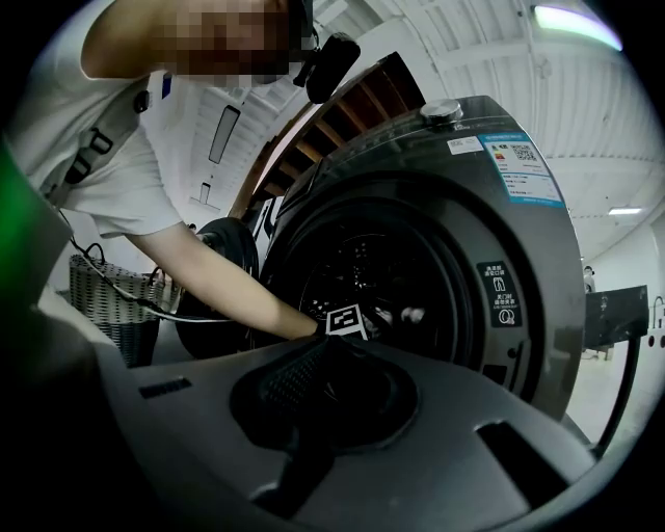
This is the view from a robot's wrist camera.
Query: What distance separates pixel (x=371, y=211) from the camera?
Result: Approximately 20.7 cm
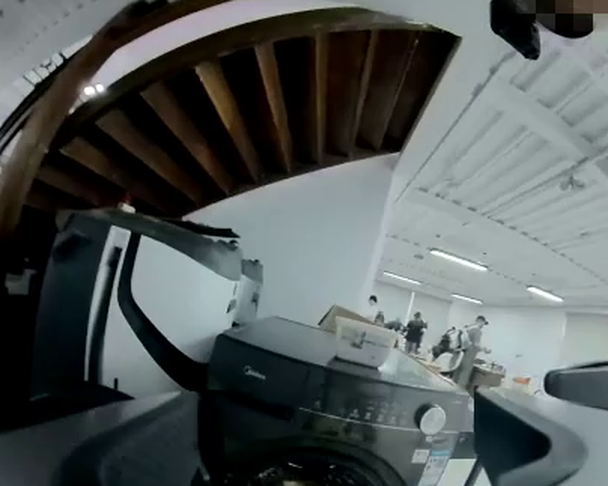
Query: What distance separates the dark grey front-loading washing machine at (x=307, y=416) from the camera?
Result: Approximately 36.3 cm
